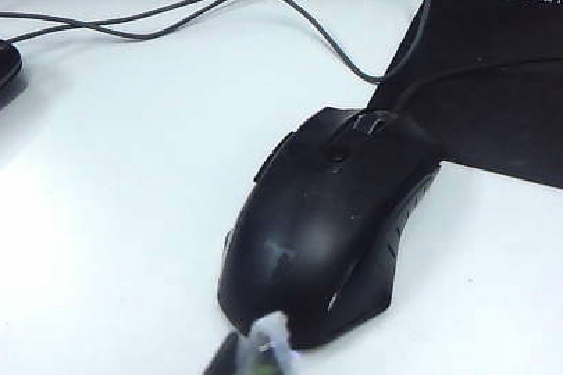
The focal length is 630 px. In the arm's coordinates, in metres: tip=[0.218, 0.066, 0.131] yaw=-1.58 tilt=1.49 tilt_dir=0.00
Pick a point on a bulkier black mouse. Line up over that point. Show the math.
Bulkier black mouse: pixel (328, 220)
Spot straight below the gripper: below the image
Gap right in the image: about 0.009 m
Gap up in the image: about 0.098 m
Image right, in the arm's axes = (cos(yaw), sin(yaw)) = (cos(-1.58), sin(-1.58)) = (-0.009, -1.000)
Image up, in the arm's axes = (-sin(yaw), cos(yaw)) = (1.000, -0.009)
Move = gap right * image right + gap up * image up = 0.009 * (-0.009, -1.000) + 0.098 * (1.000, -0.009) = (0.098, -0.010) m
Target = tip + move = (0.218, 0.066) + (0.098, -0.010) = (0.316, 0.056) m
Length of the move = sqrt(0.098^2 + (-0.010)^2) = 0.099 m
Lined up before moving (within 0.02 m)? 0.099 >= 0.02, so no
